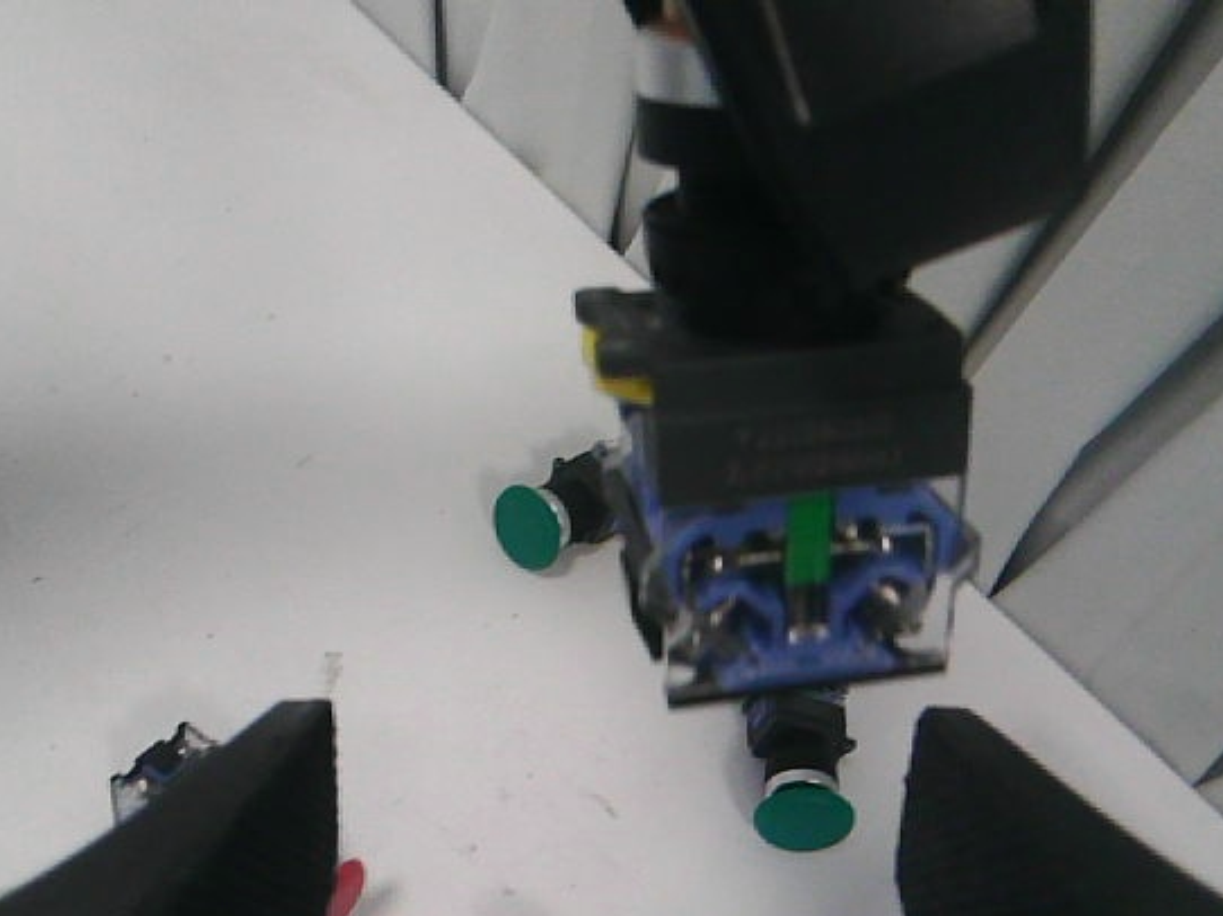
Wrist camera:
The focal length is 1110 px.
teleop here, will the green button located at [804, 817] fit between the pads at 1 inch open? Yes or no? no
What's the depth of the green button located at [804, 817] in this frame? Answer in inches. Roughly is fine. 17
